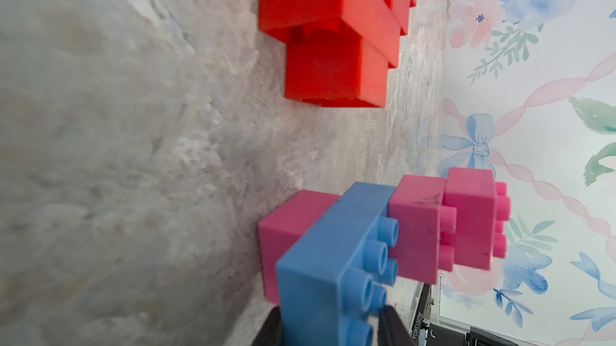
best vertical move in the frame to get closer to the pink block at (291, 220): up
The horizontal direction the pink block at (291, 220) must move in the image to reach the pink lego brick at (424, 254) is right.
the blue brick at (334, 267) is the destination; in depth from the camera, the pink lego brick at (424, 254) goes closer
